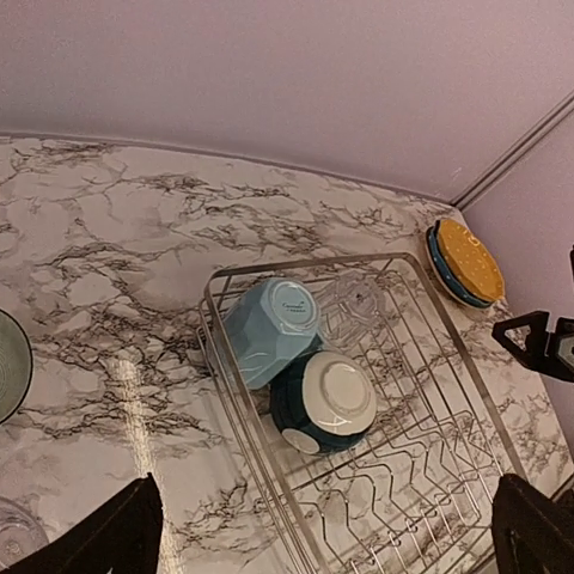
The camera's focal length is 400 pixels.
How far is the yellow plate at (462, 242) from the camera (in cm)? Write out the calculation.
Actual span: about 18.8 cm
Opposite edges: (441, 221), (496, 298)
Apparent span = sqrt((496 - 441)^2 + (298 - 221)^2) = 95 px
Depth = focal length * actual span / apparent span = 400 * 18.8 / 95 = 79.2 cm
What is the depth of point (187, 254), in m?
0.482
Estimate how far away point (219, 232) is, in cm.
52.8
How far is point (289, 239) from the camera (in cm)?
59.4
